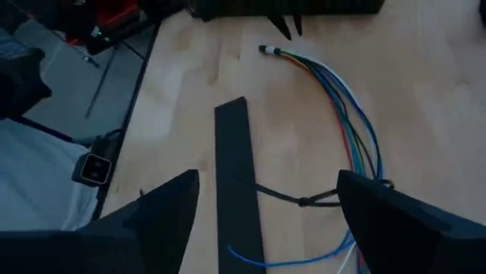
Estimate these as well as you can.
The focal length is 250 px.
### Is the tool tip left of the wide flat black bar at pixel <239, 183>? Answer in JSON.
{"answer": false}

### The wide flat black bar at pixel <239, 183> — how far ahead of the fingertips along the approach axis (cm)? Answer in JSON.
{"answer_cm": 17.2}

